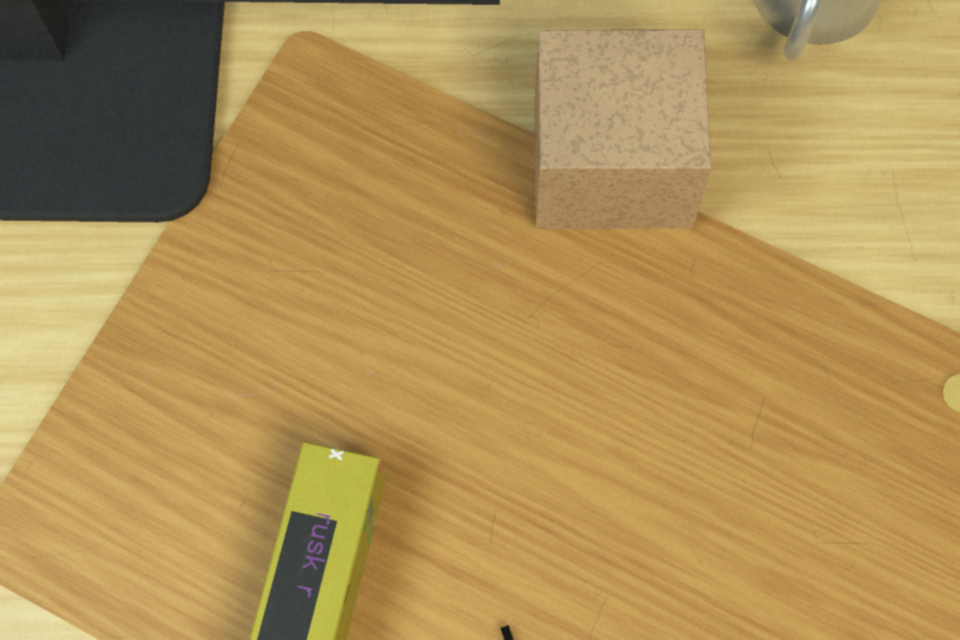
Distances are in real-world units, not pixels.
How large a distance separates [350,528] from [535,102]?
0.251 metres

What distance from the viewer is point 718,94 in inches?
32.55

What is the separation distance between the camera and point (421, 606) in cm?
73.4

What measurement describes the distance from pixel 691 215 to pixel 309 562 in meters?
0.262

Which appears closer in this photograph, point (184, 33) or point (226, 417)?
point (226, 417)

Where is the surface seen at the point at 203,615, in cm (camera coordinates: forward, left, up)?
(73.3, 13.3, -14.2)

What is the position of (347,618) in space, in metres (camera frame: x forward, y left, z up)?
(0.716, 0.062, -0.140)

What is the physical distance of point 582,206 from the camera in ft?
2.526

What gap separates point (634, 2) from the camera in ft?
2.776

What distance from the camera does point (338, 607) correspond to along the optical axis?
690 mm

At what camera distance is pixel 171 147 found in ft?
2.640

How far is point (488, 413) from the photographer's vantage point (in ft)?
2.511

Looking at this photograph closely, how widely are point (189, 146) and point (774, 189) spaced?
311 mm

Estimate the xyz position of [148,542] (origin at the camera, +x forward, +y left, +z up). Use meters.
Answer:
(0.745, 0.162, -0.109)

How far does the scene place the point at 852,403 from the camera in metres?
0.766

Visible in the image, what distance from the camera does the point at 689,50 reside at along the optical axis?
2.451 feet

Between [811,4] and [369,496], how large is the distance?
32.6cm

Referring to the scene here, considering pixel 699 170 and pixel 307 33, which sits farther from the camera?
pixel 307 33

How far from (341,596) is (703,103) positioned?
0.291 m

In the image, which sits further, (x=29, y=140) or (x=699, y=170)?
(x=29, y=140)

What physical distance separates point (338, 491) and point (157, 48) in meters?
0.277
